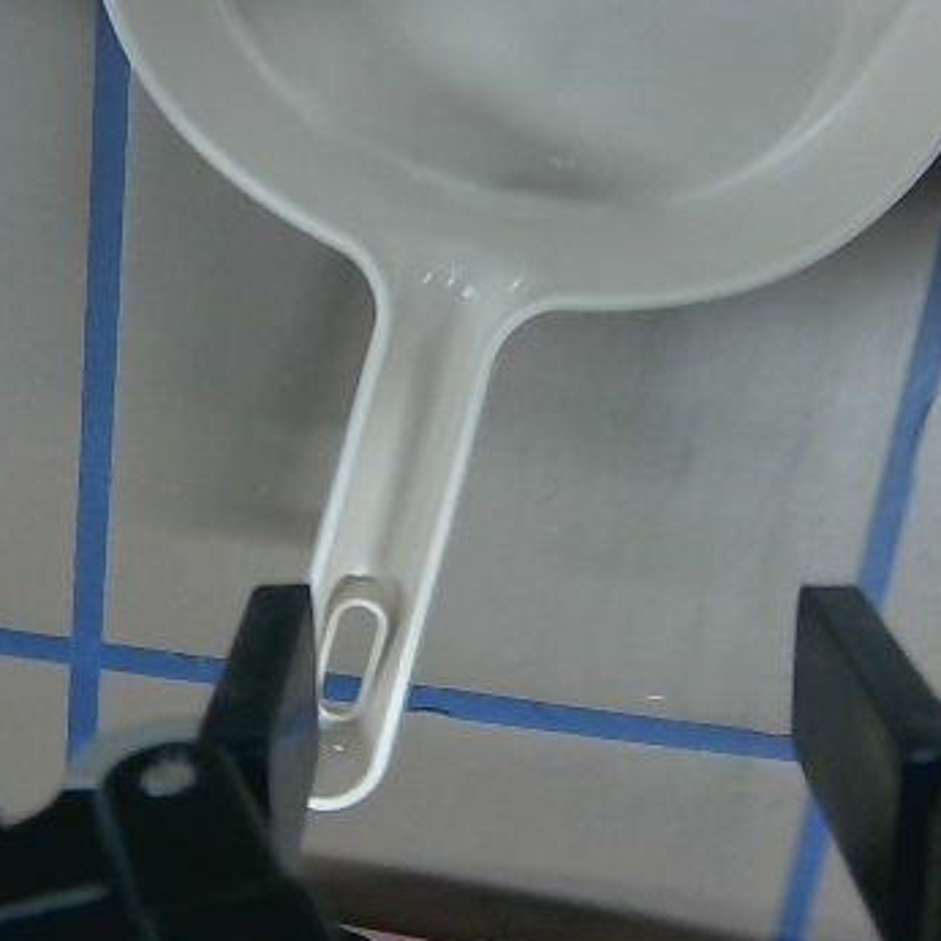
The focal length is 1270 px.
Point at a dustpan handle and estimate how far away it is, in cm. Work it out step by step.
Pixel: (444, 319)
Endpoints: (340, 805), (455, 265)
Apparent size = √((455 − 340)² + (805 − 265)²) = 552 px
Actual size ≈ 13.2 cm
Distance = focal length × actual size / apparent size = 1270 × 13.2 / 552 = 30.4 cm
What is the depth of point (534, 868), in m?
0.41
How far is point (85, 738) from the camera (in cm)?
40.7
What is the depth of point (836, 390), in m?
0.36
